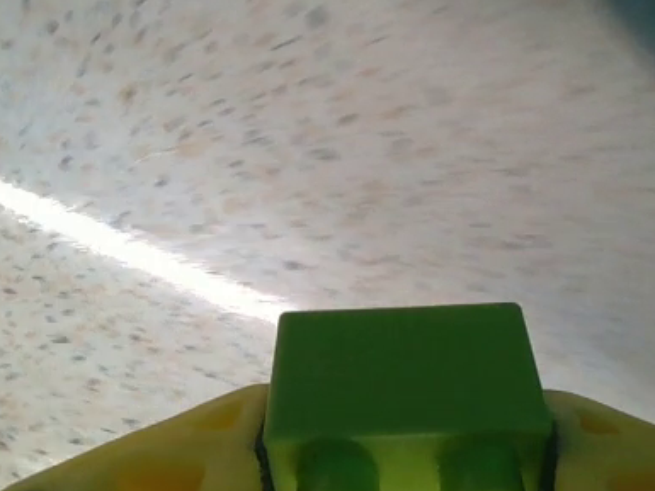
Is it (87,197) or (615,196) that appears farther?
(615,196)

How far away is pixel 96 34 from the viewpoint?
6.42 inches

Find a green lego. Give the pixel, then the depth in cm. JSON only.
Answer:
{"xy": [405, 374], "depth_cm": 8.3}

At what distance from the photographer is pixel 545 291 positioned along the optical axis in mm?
223

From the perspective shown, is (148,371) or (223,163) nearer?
(223,163)

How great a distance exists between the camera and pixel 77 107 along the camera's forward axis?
171 mm

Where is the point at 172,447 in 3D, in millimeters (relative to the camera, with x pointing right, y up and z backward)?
(-17, -22, -77)

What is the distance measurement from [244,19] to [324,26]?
20mm

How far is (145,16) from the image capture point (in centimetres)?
16.2

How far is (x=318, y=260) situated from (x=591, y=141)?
92 mm

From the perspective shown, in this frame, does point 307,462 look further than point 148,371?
No

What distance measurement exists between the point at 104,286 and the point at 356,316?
0.127 meters

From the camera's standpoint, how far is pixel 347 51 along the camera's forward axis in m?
0.173

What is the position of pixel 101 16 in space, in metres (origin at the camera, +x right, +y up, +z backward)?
(-0.054, 0.055, -0.161)

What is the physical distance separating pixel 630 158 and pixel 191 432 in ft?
0.566

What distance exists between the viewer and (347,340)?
8.8cm

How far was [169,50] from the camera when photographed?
167 millimetres

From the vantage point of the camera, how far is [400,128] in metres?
0.186
